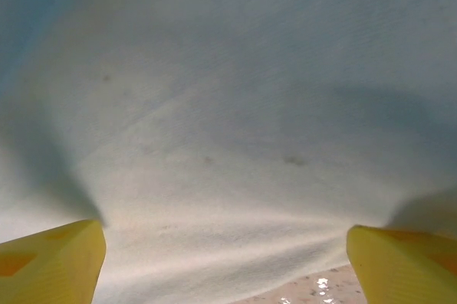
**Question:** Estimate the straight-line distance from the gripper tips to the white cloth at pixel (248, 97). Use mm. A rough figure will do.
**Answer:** approx. 49 mm

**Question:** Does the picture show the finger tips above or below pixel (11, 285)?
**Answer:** above

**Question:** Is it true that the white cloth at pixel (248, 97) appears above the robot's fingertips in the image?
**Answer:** yes

